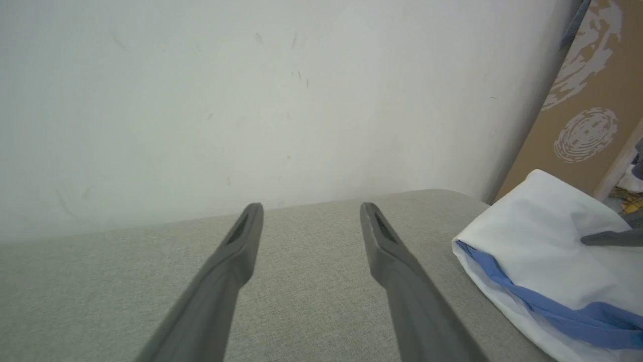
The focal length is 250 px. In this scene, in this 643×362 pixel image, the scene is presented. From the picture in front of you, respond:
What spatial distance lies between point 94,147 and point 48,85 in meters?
0.096

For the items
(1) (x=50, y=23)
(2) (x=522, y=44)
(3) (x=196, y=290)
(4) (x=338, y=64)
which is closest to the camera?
(3) (x=196, y=290)

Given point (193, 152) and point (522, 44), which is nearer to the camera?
point (193, 152)

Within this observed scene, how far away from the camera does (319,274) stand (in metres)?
0.266

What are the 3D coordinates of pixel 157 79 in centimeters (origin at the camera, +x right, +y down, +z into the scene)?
(-23.8, -14.2, 36.1)

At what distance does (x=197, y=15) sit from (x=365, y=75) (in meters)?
0.319

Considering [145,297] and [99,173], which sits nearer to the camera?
[145,297]

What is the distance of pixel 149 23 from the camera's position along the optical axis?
0.329 metres

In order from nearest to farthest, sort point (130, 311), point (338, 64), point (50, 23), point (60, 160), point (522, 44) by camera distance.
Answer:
point (130, 311) < point (50, 23) < point (60, 160) < point (338, 64) < point (522, 44)

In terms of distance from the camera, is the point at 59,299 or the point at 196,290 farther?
the point at 59,299

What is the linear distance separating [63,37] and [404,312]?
18.36 inches

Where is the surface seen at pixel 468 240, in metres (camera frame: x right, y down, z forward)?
(0.174, 0.075, 0.287)

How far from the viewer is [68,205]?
0.380 meters

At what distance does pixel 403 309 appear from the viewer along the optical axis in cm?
6.3

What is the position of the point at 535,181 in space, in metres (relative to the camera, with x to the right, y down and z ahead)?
(0.258, 0.007, 0.287)

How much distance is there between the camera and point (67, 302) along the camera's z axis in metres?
0.203

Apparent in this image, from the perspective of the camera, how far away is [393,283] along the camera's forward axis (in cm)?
7.0

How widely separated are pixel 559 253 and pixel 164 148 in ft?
1.808

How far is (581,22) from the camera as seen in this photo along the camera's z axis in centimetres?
64.9

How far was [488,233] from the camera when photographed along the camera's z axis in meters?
0.281

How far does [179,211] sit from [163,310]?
0.293 meters

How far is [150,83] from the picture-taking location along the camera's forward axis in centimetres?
36.0

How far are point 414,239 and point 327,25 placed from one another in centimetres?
38.7
